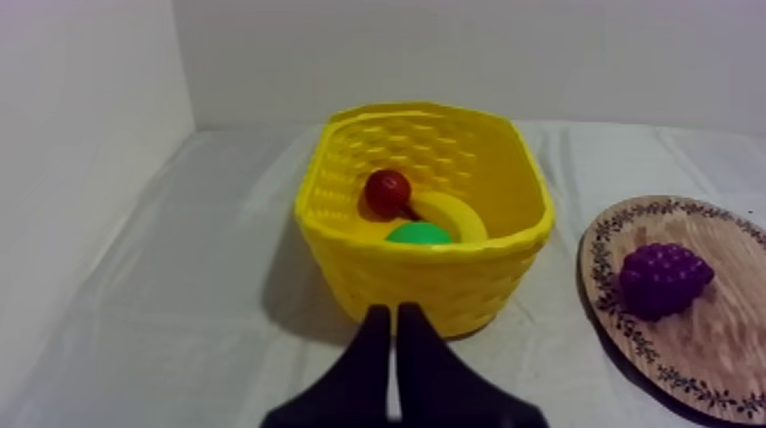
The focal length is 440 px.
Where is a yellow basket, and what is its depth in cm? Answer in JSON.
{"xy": [456, 279], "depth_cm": 27.4}
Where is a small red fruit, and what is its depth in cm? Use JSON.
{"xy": [388, 190], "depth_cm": 43.9}
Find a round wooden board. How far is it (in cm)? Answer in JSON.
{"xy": [707, 343], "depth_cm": 28.4}
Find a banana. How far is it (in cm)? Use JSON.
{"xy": [450, 213], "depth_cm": 43.2}
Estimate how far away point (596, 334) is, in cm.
31.9
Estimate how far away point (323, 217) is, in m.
0.369
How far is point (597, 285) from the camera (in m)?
0.351
